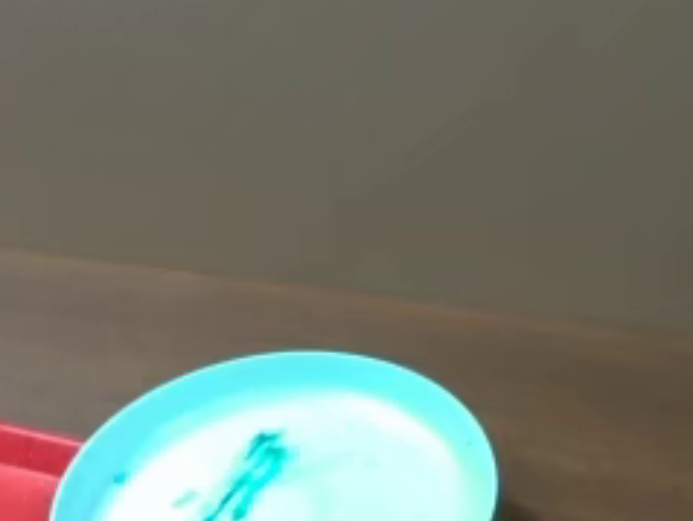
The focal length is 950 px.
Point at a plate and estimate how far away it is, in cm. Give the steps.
Position in the image: (272, 510)
Edges: (53, 513), (490, 513)
Size in the image = 490 - 53 = 437 px
True size ≈ 17.8 cm
Distance = focal length × true size / size in the image = 950 × 17.8 / 437 = 38.7 cm
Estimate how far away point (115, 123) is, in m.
0.678
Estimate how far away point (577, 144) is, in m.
0.580
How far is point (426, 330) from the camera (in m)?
0.610
